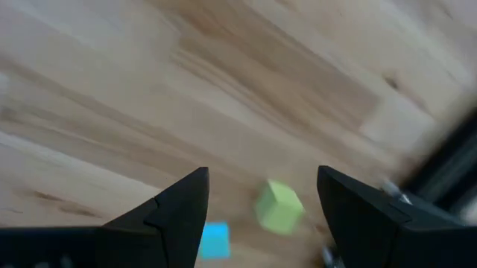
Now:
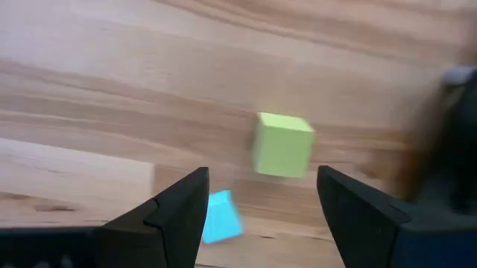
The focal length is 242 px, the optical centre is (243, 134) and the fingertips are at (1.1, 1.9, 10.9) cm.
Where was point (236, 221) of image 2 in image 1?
[229, 247]
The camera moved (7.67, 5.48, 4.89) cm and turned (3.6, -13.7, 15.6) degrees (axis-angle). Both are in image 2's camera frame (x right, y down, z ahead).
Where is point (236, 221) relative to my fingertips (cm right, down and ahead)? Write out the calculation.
In image 1: (229, 247)
Lens distortion: small
Corrected for the turn = (229, 247) rotated by (-3.6, 13.7, -15.6) degrees = (323, 261)
Disparity in x = 323 − 236 = 87 px
Pixels from centre = 323 − 243 = 80 px
Depth = (focal length × move right − pixels from centre × move ahead) / disparity = (242 × 7.67 − 80 × 4.89) / 87 = (1856.14 − 391.2) / 87 = 1464.94 / 87 = 16.8 cm
Right of the camera = (x − centre x) × depth / focal length = (236 − 243) × 16.8 / 242 = -0.5 cm
Down from the camera = (y − centre y) × depth / focal length = (221 − 134) × 16.8 / 242 = 6.0 cm
From the fingertips = (right, down, depth) − fingertips = (-0.5, 6.0, 16.8) − (1.1, 1.9, 10.9) = (-1.6, 4.1, 5.9) cm
Between the fingers? no
